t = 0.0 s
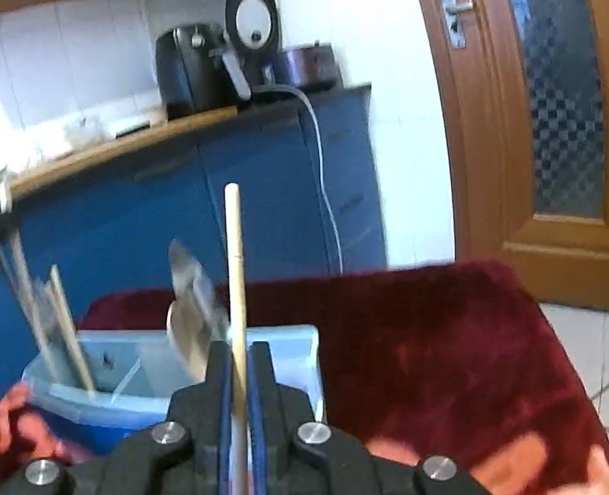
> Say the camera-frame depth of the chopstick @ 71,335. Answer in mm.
257 mm
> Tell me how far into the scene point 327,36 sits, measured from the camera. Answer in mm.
1371 mm
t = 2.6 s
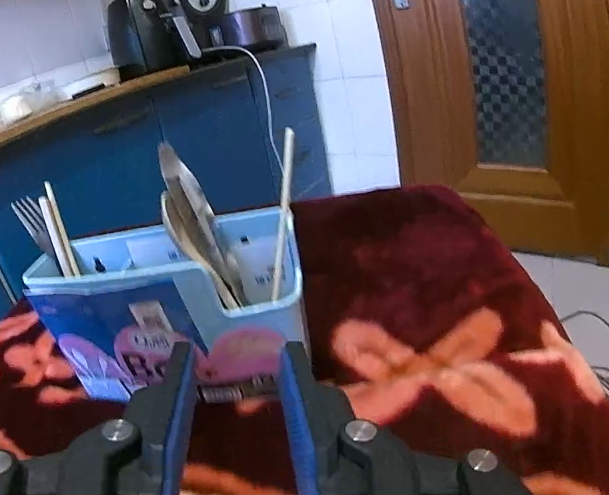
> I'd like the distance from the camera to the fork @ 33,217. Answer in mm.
272 mm
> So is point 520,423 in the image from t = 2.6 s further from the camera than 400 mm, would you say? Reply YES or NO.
NO
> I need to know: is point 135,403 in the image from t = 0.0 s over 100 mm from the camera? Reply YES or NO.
YES
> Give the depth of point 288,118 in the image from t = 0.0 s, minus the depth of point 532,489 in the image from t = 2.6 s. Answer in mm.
913 mm
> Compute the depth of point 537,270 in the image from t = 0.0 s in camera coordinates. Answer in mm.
1239 mm
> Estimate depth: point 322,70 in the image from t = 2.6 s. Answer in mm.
1427 mm
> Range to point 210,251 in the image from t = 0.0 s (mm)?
914 mm
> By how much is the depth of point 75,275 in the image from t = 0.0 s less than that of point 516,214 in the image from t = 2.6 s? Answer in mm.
652 mm
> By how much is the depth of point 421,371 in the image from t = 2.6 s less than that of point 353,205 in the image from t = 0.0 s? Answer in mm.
1106 mm
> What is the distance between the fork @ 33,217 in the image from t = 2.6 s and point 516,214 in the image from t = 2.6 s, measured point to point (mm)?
1426 mm
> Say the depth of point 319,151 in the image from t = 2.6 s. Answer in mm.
1533 mm
